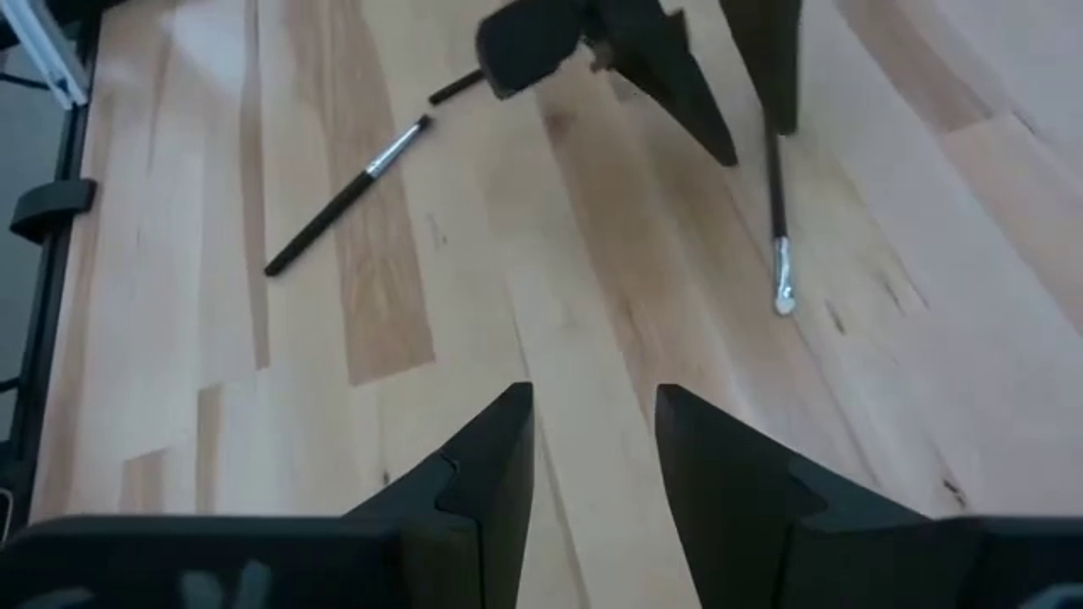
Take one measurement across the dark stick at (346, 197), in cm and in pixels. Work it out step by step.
Physical span ≈ 12.9 cm
Edges: (268, 276), (427, 117)
Span in the image = √((427 − 268)² + (276 − 117)²) = 225 px
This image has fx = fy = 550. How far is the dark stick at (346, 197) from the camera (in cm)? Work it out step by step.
Depth = focal length × physical span / span in the image = 550 × 12.9 / 225 = 31.5 cm
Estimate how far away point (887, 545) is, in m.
0.044
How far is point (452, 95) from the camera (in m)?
0.332
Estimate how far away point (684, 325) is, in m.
0.248
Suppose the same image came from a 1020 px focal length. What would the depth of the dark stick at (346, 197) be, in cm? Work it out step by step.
Depth = focal length × physical span / span in the image = 1020 × 12.9 / 225 = 58.5 cm
